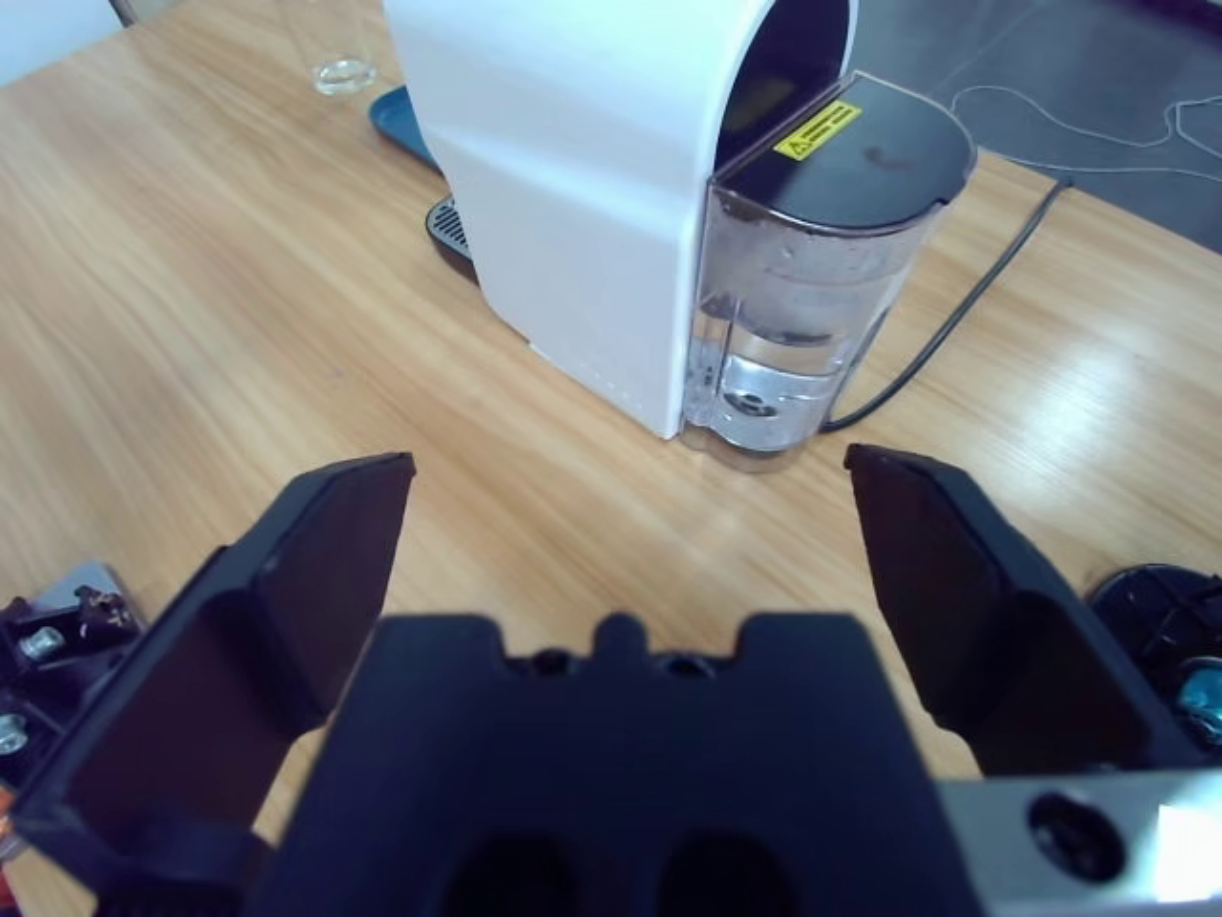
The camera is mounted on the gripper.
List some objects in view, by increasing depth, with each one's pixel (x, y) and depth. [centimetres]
1. white coffee machine: [692, 211], 21.5 cm
2. blue tray: [392, 113], 53.4 cm
3. clear drinking glass: [327, 35], 55.8 cm

